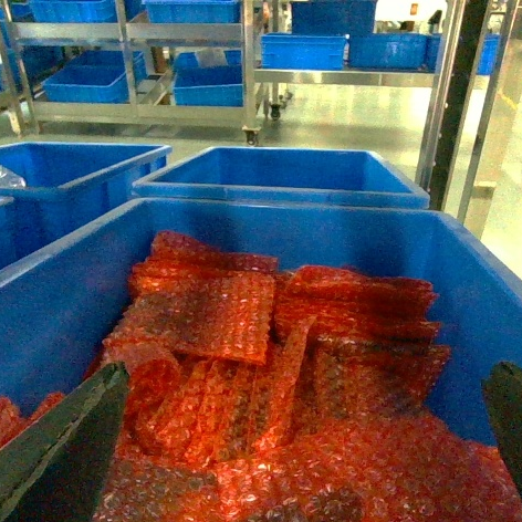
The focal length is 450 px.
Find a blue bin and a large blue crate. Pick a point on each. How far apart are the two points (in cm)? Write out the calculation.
Blue bin: at (225, 174), depth ≈ 90.9 cm
Large blue crate: at (68, 190), depth ≈ 54.6 cm
Gap in the image plane ≈ 19.3 cm
Depth gap = 90.9 − 54.6 = 36.3 cm
Total distance = √(gap in the image plane² + depth gap²) = √(19.3² + 36.3²) = 41.1 cm
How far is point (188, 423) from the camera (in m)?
0.28
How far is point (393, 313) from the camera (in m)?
0.40
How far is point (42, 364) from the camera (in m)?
0.32
